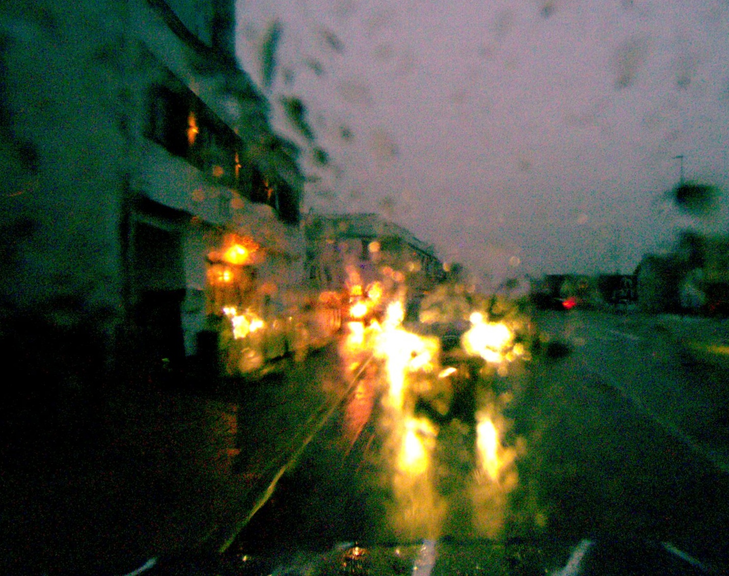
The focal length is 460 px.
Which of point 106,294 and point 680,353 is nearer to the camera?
point 106,294

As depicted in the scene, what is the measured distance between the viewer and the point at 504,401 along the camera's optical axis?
23.7ft

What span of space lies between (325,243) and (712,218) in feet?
152

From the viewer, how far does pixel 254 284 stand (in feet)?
53.5

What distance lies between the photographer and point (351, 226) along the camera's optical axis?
6147cm

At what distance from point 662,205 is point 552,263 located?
14.4 meters

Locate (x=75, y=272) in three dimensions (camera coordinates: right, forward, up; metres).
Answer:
(-4.67, 8.42, 0.23)

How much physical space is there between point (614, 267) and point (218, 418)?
158ft

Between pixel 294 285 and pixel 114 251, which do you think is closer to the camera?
pixel 114 251

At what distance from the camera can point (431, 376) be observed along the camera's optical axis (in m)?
8.34

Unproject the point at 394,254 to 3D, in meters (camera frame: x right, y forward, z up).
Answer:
(4.02, 58.20, 4.13)

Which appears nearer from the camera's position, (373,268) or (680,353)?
(680,353)

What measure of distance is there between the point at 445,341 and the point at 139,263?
701 cm

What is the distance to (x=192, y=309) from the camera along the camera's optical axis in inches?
448

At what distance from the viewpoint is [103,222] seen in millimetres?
8392

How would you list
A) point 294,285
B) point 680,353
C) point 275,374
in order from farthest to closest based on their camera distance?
point 294,285, point 680,353, point 275,374

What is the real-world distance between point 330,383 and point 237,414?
2885 mm

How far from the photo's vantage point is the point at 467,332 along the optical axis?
330 inches

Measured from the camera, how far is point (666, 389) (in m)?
7.29

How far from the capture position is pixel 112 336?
847 cm

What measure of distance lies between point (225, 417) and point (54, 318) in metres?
3.70

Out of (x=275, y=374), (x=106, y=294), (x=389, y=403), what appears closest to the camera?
(x=389, y=403)

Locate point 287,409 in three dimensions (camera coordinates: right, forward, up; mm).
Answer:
(-1154, 7408, -1895)
